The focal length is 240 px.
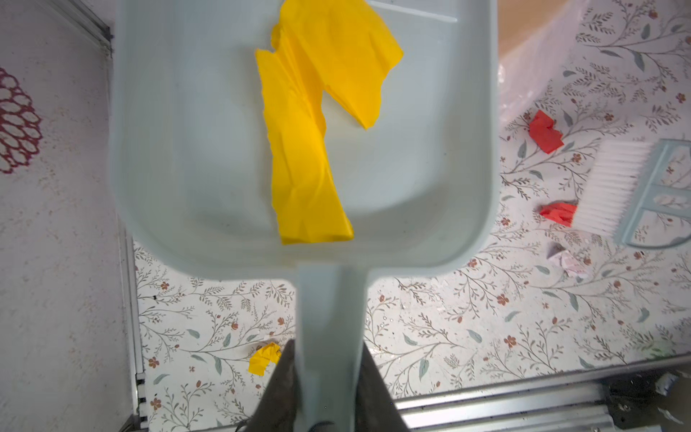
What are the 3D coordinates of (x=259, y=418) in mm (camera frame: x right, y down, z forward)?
(-16, 48, 61)

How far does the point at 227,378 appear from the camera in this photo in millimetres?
417

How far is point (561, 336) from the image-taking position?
0.399 meters

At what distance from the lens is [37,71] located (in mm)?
396

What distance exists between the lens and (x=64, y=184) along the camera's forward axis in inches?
16.13

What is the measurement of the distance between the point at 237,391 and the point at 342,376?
442 mm

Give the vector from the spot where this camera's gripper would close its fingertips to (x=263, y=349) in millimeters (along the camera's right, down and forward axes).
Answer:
(-102, 160, 313)

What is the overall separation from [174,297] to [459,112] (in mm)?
496

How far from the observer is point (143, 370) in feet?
1.420

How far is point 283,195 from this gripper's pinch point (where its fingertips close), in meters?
0.060

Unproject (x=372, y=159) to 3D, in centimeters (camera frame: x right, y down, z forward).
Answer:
(2.0, -2.2, 10.1)

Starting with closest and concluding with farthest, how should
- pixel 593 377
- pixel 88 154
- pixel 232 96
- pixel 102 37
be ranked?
pixel 232 96 → pixel 593 377 → pixel 88 154 → pixel 102 37

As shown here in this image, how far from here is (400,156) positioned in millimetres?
102

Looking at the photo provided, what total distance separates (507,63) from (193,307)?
509 millimetres

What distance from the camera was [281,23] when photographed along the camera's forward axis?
0.093 metres

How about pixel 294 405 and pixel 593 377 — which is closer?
pixel 294 405

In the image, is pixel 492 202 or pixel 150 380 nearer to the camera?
pixel 492 202

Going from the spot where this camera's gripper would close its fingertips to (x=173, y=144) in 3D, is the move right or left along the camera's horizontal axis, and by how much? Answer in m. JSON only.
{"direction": "left", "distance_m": 0.053}

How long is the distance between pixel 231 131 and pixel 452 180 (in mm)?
89

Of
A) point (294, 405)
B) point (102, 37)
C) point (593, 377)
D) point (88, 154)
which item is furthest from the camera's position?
point (102, 37)

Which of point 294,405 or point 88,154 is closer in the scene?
point 294,405

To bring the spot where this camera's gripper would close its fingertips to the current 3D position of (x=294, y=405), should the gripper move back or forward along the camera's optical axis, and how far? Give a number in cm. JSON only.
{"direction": "back", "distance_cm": 2.6}

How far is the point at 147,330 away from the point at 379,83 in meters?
0.528

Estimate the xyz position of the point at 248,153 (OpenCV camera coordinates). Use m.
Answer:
(-0.030, -0.022, 0.095)

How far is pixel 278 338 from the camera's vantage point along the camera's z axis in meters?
0.420

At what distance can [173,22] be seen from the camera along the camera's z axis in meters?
0.087

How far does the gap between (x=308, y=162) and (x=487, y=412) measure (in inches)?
20.34
